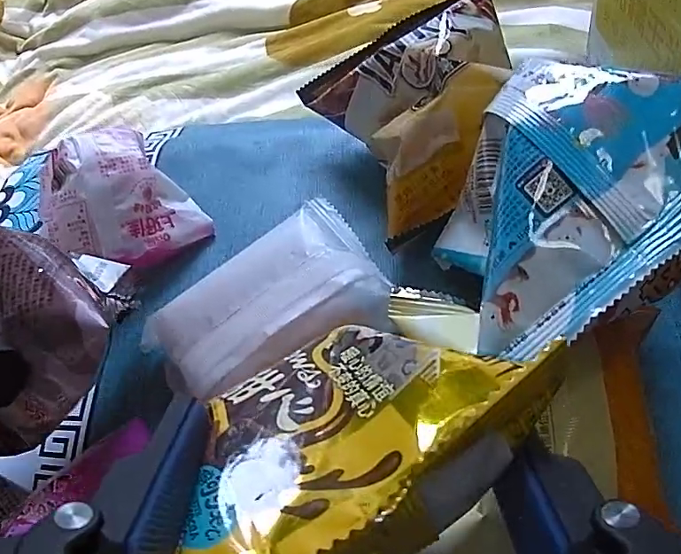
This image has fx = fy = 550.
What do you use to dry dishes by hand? A tea towel
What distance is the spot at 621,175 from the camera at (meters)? It's roughly 0.121 m from the lens.
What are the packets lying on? They are lying on a blue surface with a white patterned border.
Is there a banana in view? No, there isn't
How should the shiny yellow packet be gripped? Gently, to avoid crushing it
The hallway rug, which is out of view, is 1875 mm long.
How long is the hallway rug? The hallway rug is 1875 mm long.
